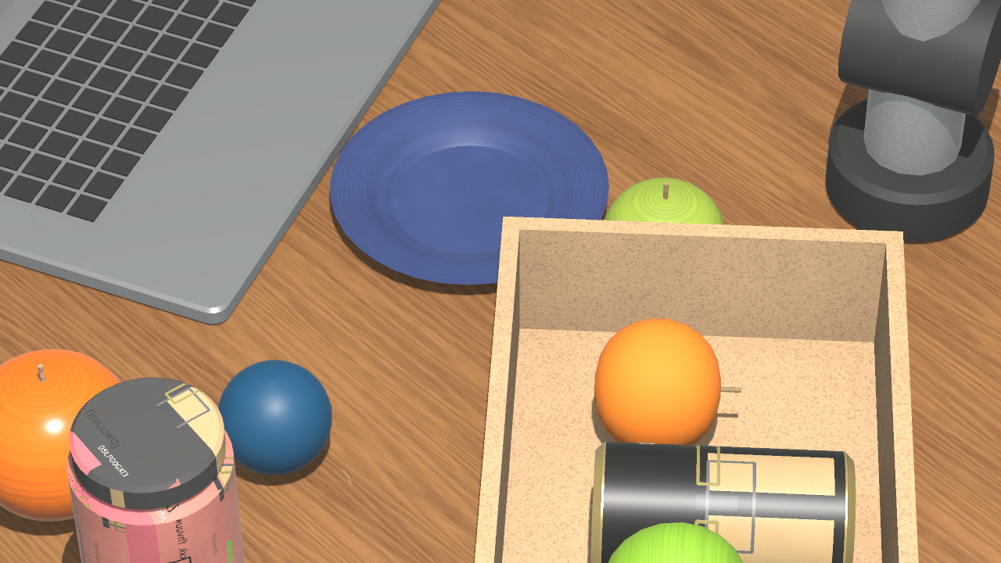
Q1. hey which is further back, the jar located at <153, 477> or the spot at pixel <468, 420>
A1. the spot at pixel <468, 420>

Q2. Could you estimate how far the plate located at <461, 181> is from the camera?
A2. 5.5 ft

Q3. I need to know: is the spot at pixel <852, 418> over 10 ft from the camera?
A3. no

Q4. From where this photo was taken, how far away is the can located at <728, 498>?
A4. 4.7 ft

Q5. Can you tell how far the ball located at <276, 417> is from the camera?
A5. 4.9 ft

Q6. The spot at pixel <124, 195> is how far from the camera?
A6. 5.4 ft

